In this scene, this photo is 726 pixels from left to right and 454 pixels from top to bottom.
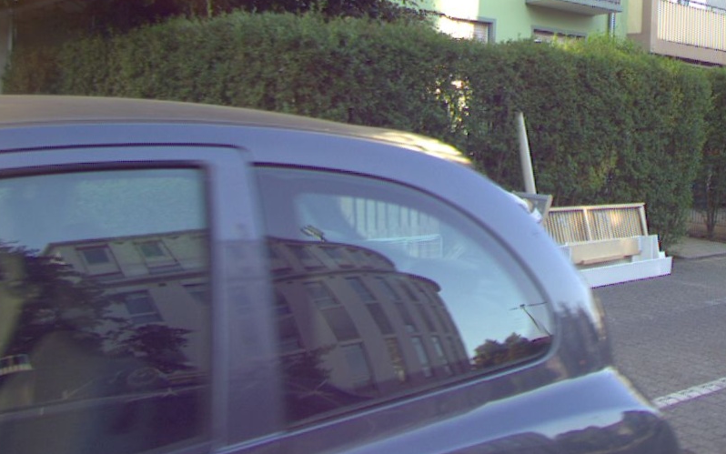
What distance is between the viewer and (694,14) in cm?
2116

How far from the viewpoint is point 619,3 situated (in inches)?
754

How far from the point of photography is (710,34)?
854 inches

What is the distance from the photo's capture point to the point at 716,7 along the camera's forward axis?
71.6 ft

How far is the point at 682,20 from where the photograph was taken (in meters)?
20.9

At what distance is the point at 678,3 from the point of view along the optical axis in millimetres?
20641

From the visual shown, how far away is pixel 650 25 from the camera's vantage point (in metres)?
20.1

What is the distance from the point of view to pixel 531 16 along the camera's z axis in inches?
739
